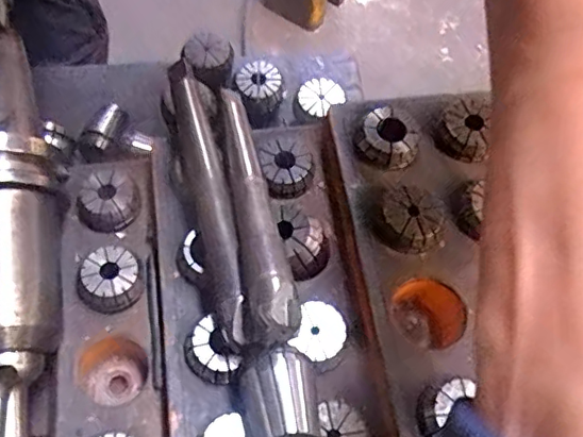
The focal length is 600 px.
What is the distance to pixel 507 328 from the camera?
0.137m

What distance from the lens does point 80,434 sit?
26.2cm

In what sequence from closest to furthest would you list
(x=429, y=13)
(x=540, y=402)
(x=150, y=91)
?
(x=540, y=402) < (x=150, y=91) < (x=429, y=13)

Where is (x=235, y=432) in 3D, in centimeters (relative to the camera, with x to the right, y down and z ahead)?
(-2.3, 8.9, 24.6)

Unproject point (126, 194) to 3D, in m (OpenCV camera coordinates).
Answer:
(-0.087, -0.013, 0.313)

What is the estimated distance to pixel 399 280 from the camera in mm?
276

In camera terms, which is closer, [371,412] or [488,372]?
[488,372]

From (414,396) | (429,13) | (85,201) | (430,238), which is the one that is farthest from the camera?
(429,13)

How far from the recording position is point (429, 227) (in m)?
0.277

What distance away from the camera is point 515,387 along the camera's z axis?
12.7 centimetres

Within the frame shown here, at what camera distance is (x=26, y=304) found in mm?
257

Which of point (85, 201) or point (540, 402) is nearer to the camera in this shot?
point (540, 402)

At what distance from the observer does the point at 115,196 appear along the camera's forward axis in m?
0.310

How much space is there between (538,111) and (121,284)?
0.667ft

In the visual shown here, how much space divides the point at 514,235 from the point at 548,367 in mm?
36

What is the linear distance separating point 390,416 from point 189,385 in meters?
0.088

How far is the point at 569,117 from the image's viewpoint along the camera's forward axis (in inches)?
5.84

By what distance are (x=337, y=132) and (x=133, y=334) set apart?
0.143 metres

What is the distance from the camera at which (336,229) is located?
307 millimetres

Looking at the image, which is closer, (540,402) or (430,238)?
(540,402)

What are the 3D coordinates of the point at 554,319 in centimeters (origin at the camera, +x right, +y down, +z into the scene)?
(5.4, 2.1, 12.6)

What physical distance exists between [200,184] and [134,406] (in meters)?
0.109

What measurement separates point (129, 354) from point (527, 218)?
22.7 cm
